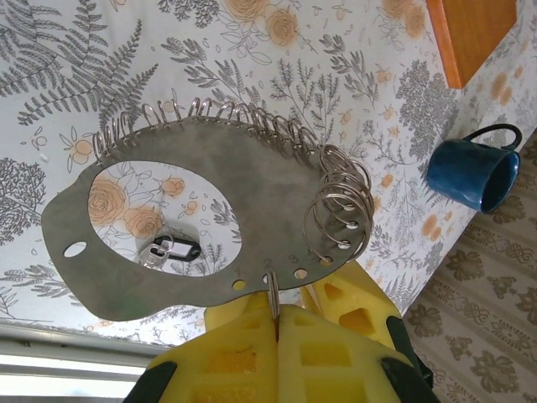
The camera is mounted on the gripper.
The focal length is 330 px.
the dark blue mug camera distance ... 41.7 cm
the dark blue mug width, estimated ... 11.0 cm
